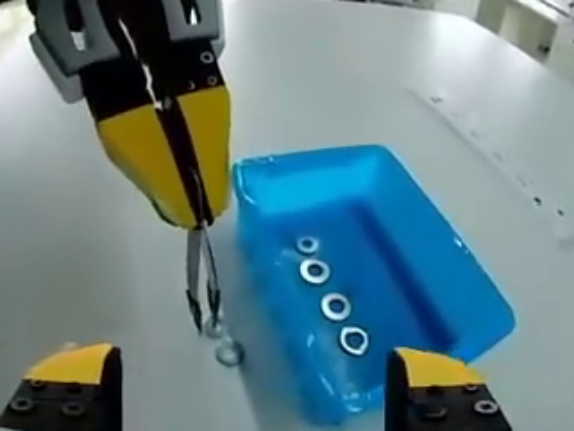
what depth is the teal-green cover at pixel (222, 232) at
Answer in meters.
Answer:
I can't spot any teal-green cover.
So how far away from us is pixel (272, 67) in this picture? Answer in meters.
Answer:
Judging by eye, pixel (272, 67) is 0.471m from the camera.
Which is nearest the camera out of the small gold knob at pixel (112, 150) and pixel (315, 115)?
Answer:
This image doesn't seem to have a small gold knob in it.
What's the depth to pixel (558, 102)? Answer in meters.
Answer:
The range from the camera to pixel (558, 102) is 0.591m.
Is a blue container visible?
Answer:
yes
